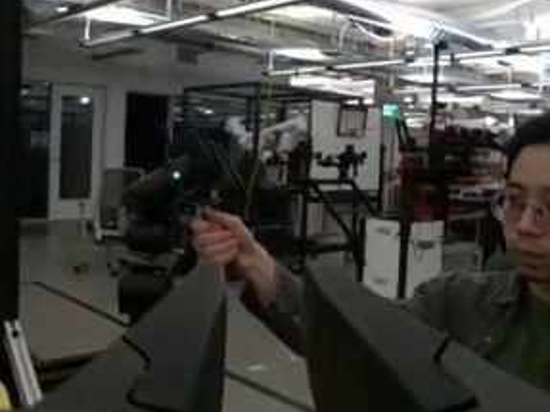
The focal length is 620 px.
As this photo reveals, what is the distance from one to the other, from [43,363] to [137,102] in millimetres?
4778

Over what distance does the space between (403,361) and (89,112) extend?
5622 millimetres

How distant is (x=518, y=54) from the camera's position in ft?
17.073

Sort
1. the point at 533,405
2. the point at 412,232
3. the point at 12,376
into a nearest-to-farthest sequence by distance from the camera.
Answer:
the point at 533,405 < the point at 12,376 < the point at 412,232

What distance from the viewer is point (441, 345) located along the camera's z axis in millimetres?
76

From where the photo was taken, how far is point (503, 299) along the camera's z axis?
0.812m

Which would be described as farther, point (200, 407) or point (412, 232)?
point (412, 232)

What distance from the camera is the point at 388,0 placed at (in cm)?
519.3

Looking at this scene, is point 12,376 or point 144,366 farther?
point 12,376

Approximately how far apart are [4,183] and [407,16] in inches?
194.72

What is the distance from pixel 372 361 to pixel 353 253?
450.2 cm

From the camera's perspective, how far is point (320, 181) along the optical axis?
190.06 inches

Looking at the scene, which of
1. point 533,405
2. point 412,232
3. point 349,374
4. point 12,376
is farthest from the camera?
point 412,232

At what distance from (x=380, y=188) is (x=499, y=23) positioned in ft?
5.667

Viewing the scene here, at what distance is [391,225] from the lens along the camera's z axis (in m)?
4.159

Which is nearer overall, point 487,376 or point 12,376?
point 487,376

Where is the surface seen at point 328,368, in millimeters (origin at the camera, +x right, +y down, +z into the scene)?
(8, 24, 94)

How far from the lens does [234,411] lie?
9.931 ft

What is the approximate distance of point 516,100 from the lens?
5.313 meters

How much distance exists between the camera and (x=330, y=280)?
9.7 cm

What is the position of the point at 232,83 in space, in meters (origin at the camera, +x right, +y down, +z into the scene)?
(-0.384, -1.085, 5.460)

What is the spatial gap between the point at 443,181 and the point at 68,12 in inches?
131.44

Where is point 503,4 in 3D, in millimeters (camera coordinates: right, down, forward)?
(1840, -1638, 5167)
